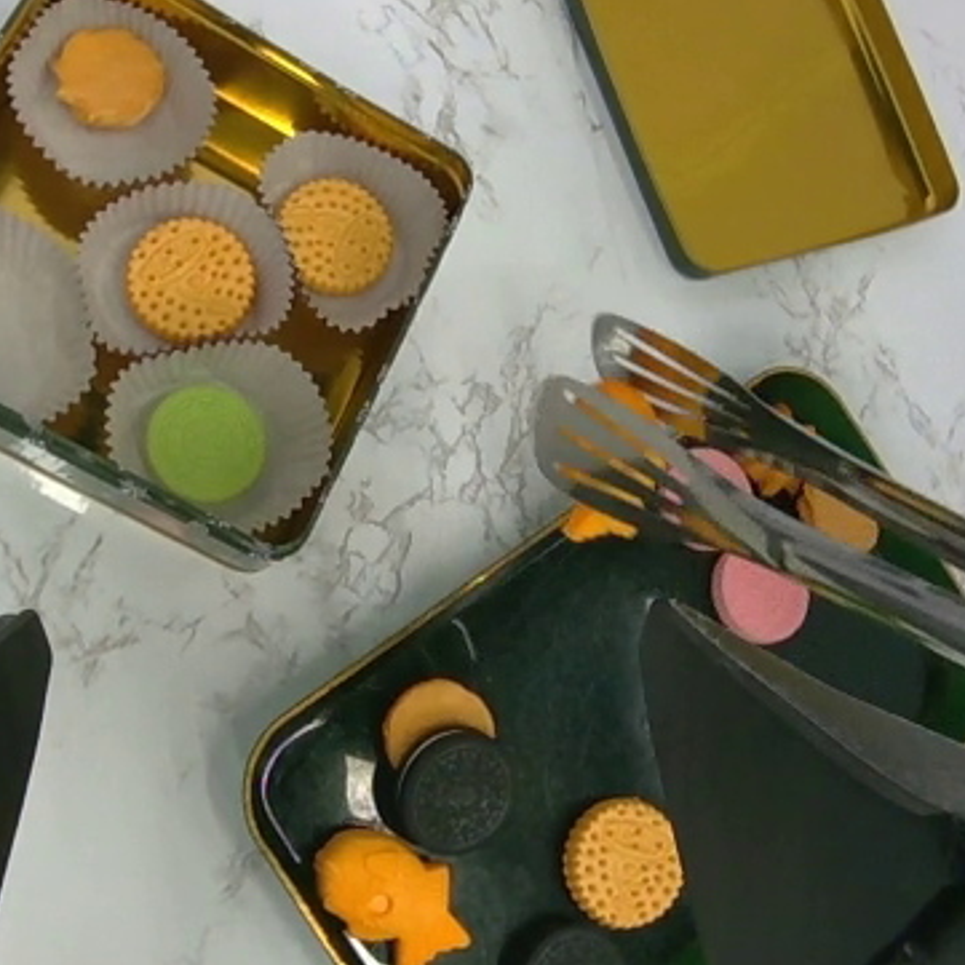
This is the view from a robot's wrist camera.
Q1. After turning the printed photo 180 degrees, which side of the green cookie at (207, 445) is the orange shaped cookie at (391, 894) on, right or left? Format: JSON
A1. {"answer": "left"}

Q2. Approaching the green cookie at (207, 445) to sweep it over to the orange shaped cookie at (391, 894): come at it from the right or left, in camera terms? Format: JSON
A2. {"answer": "left"}

